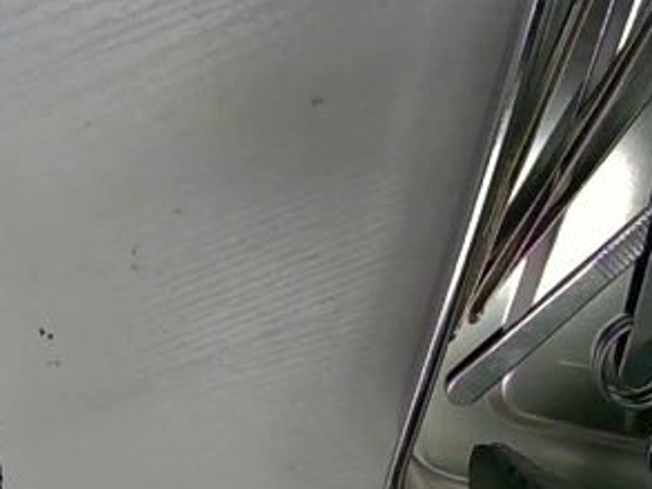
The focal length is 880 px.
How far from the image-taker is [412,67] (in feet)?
0.828

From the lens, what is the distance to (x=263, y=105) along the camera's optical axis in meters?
0.254

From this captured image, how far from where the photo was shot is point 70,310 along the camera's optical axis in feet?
0.891

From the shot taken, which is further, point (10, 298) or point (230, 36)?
point (10, 298)

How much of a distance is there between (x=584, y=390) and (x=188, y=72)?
0.156 meters

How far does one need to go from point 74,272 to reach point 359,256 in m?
0.088

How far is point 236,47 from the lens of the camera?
0.250 m

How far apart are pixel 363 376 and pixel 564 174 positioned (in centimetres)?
8.6

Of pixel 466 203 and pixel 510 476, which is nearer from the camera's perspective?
pixel 510 476

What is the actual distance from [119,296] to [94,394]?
0.119ft

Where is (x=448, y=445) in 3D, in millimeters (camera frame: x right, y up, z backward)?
(40, -67, -287)

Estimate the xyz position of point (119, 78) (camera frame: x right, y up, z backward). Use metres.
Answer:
(-0.059, 0.046, -0.251)

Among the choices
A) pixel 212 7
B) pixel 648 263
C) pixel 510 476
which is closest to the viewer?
pixel 510 476

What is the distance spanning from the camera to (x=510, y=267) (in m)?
0.267

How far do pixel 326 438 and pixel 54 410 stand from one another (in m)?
0.091

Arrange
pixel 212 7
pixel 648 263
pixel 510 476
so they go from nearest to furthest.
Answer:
pixel 510 476
pixel 212 7
pixel 648 263

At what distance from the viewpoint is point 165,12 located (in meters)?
0.246

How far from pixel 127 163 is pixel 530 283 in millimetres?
126

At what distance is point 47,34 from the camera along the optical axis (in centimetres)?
24.7

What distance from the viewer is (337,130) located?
25.7 centimetres

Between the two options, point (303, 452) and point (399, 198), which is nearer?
point (399, 198)

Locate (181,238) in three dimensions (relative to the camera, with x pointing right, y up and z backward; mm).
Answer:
(-44, 1, -265)

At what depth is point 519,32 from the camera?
246 millimetres
